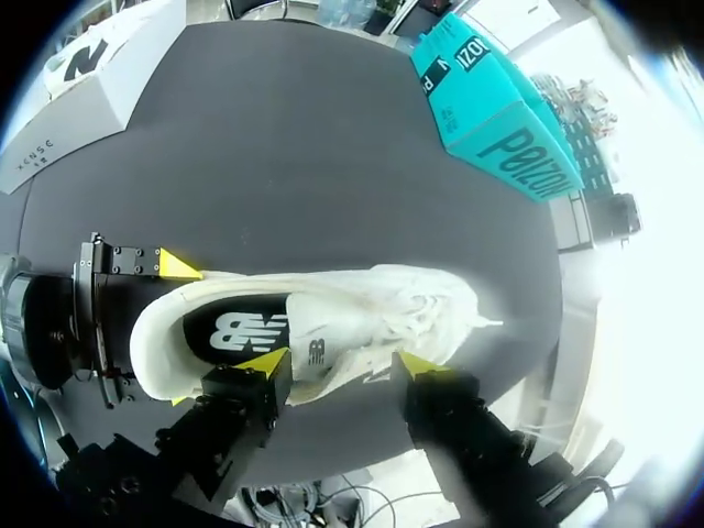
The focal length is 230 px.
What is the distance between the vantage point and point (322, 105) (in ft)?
0.775

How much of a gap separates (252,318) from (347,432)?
165 mm

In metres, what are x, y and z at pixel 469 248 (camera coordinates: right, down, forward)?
(0.175, -0.026, 0.293)

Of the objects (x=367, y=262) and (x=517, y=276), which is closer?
(x=367, y=262)

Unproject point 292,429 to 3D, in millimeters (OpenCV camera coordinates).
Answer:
(-51, 160, 184)

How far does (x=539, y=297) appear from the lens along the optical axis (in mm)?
386

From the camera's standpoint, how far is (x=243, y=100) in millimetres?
201

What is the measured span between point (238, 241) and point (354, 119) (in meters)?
0.203

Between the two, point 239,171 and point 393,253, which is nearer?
point 239,171

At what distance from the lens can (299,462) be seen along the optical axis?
7.08 inches

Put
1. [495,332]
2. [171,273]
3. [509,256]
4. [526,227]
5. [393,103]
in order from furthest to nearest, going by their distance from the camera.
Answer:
1. [526,227]
2. [509,256]
3. [495,332]
4. [393,103]
5. [171,273]

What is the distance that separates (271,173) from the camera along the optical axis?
20.6 centimetres

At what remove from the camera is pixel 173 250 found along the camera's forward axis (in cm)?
16.6

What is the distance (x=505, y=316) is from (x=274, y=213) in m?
0.379

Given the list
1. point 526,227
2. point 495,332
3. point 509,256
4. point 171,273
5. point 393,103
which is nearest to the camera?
point 171,273

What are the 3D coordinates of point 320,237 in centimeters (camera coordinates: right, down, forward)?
(-2.2, -2.8, 21.7)

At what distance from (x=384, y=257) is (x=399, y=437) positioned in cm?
22.2

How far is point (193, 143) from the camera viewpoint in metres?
0.178

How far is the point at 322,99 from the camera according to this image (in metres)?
0.237

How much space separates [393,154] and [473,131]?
0.417ft

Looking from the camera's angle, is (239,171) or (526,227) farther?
(526,227)

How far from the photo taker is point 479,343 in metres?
0.285

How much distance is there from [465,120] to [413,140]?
0.088 metres
